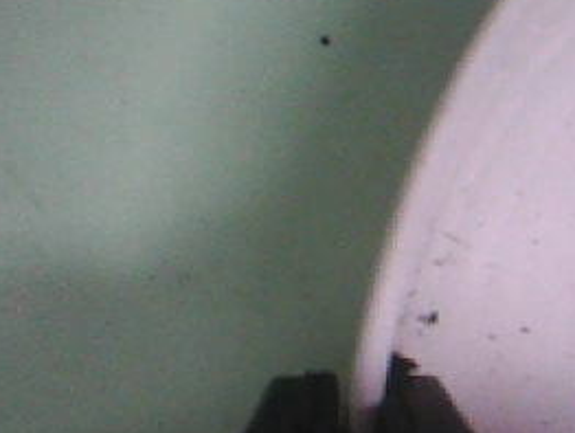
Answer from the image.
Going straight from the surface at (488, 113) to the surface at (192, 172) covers 44 mm.
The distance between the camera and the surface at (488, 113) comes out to 145 mm.
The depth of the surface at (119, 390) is 149 mm.
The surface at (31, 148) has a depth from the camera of 149 mm.
